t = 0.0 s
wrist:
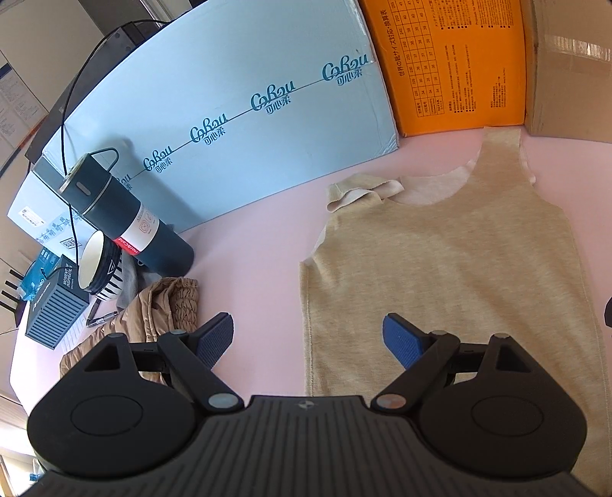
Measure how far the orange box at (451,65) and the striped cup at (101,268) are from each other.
Around 60.1 centimetres, point to point.
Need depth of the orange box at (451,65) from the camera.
Estimated at 27.2 centimetres.
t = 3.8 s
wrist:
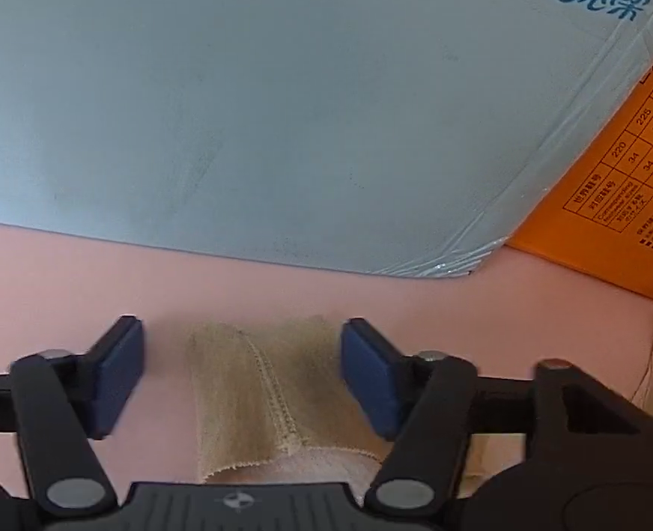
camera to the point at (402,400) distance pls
The point at (402,400) sits about 10.9 centimetres away.
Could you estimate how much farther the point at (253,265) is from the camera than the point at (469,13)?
Just about 7.8 centimetres.
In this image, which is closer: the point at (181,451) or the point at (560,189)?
The point at (181,451) is closest.
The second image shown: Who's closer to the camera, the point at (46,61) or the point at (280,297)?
Should be the point at (46,61).
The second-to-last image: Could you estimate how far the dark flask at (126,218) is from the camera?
The depth is 31.2 centimetres.
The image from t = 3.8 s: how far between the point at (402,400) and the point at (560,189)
About 15.8 centimetres.
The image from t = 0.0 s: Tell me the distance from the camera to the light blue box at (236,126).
It's 31.8 centimetres away.
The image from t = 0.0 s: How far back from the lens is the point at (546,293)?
The camera is 19.5 centimetres from the point at (546,293).
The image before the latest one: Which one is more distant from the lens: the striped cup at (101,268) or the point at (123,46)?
That's the striped cup at (101,268).
